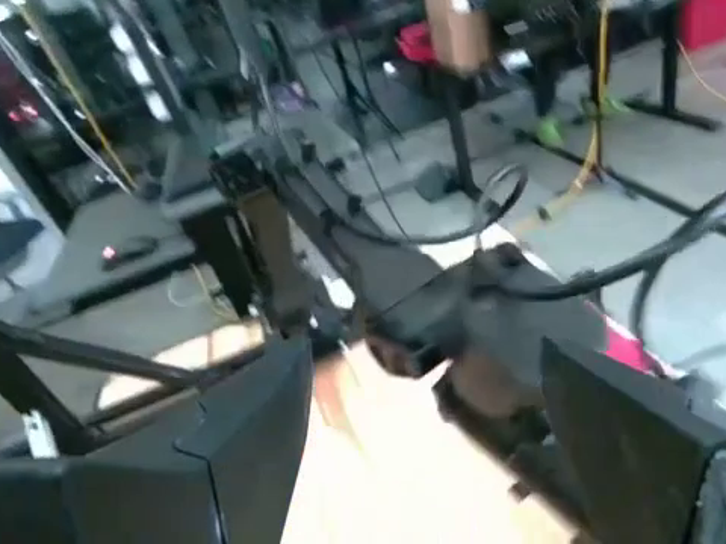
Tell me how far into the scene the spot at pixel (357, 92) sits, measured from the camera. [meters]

3.726

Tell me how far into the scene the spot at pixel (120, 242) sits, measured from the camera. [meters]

1.143

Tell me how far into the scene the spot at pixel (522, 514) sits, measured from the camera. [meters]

0.484

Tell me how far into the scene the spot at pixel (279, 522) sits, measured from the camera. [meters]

0.085

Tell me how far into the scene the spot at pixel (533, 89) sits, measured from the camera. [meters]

3.039

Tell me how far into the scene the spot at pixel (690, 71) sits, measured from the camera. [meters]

3.268

